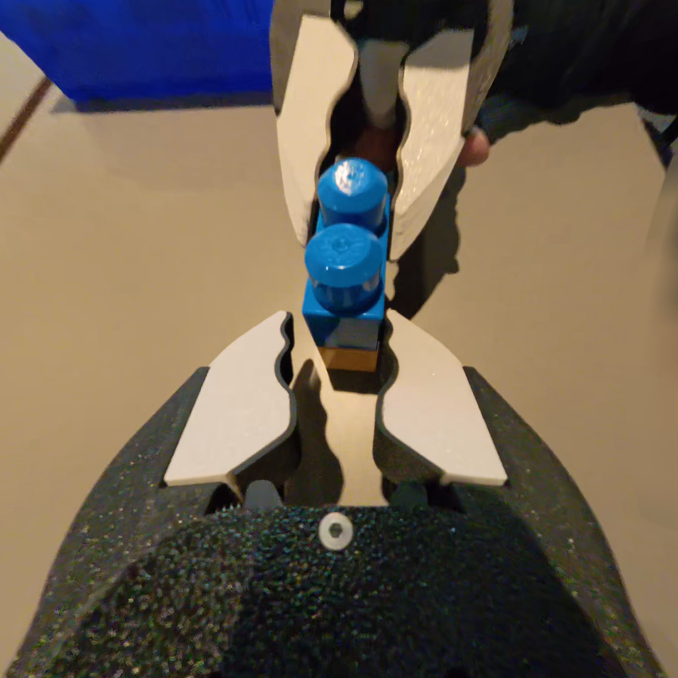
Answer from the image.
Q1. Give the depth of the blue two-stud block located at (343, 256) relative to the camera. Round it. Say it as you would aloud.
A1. nine centimetres

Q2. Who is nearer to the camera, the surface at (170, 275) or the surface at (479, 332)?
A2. the surface at (479, 332)

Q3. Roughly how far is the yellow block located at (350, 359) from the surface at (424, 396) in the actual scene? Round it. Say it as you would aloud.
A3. seven centimetres

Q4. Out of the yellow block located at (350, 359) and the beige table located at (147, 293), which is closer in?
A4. the yellow block

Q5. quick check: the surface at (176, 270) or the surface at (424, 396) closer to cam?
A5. the surface at (424, 396)

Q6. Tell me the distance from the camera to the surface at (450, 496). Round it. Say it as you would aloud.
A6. six centimetres

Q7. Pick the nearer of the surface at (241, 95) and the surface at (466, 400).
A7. the surface at (466, 400)

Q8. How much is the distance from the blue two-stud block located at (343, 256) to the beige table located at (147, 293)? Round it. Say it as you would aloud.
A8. nineteen centimetres

